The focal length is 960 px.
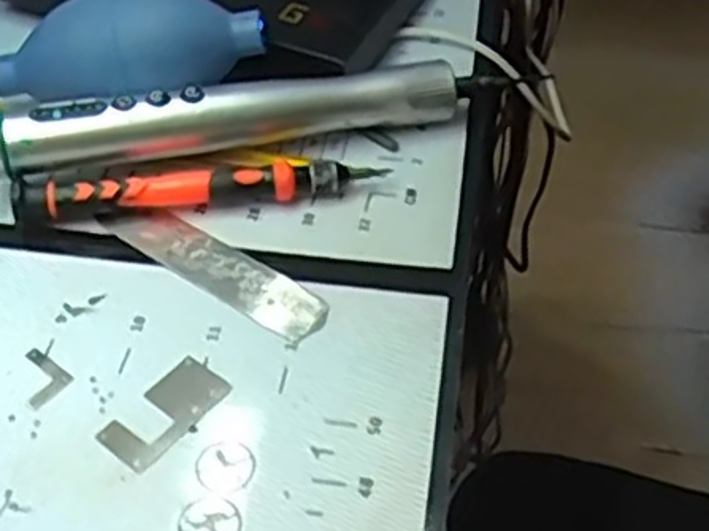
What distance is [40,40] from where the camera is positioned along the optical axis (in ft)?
1.155

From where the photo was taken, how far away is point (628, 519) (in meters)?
0.528

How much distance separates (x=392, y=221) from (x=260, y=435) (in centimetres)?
9.8

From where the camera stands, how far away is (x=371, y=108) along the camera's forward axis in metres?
0.353

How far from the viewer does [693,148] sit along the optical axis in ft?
4.850

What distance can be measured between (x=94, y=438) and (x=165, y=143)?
11.2 cm

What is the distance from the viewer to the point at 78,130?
1.072 feet

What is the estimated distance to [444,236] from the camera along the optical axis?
33.2 cm

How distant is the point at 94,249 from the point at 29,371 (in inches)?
2.07

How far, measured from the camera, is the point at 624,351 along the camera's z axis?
121.3 centimetres

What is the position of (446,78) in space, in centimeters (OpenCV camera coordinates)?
(3.4, -7.0, 35.7)

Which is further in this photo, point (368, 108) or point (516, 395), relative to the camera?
point (516, 395)

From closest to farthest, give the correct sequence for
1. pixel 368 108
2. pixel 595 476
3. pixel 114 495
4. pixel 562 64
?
pixel 114 495 < pixel 368 108 < pixel 595 476 < pixel 562 64

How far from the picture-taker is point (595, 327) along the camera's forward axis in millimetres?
1230

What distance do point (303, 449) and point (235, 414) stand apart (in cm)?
2.4

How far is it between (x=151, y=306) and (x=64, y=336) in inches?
1.13

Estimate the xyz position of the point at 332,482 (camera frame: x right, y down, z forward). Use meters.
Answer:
(-0.006, 0.061, 0.269)

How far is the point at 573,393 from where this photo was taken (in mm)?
1157

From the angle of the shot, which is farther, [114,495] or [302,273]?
[302,273]

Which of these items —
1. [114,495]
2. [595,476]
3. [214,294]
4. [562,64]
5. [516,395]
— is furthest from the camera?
[562,64]

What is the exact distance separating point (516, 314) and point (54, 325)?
959mm

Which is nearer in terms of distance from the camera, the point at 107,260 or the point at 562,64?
the point at 107,260

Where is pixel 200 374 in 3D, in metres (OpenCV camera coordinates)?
(-0.047, 0.034, 0.294)
